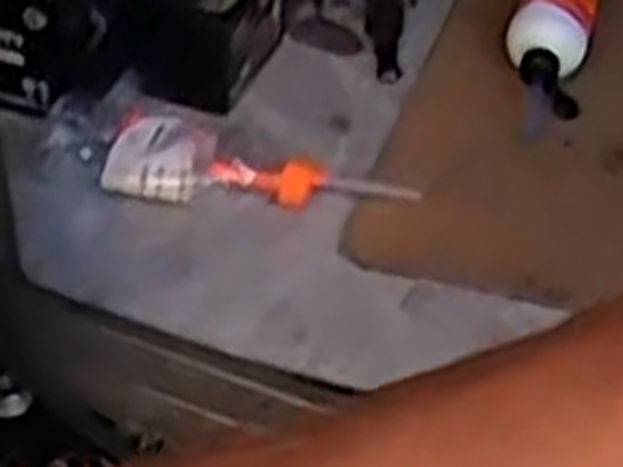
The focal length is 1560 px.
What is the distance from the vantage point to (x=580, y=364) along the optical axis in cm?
18.3

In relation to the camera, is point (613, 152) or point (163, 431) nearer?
point (163, 431)

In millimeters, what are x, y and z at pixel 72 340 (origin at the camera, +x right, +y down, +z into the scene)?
(-148, 67, 1003)

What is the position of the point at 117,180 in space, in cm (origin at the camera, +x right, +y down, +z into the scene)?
(-13.1, -3.6, 108.9)

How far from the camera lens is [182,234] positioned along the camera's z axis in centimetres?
109.2

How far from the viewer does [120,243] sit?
3.615 feet

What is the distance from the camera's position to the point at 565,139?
3.963ft

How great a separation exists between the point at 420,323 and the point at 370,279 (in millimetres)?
44

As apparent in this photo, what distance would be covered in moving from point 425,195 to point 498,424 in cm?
91.9

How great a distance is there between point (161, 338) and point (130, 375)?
0.133 ft

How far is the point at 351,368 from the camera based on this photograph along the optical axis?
1.02 m

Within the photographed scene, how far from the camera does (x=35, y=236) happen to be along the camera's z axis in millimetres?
1119

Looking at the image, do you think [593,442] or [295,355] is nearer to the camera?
[593,442]

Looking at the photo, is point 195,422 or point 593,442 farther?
point 195,422

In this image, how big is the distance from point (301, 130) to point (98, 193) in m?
0.19

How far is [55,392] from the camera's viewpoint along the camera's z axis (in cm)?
97.0

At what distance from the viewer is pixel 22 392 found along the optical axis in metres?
0.97

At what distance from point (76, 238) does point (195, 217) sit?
0.09 meters

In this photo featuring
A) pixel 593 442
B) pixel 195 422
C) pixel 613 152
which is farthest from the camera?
pixel 613 152

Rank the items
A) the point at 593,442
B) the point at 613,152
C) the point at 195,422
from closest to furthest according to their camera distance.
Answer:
the point at 593,442 → the point at 195,422 → the point at 613,152

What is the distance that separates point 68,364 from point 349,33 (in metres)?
0.42

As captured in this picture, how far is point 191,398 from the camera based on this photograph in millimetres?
972

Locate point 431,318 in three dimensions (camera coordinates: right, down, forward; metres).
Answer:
(0.080, 0.057, 1.044)
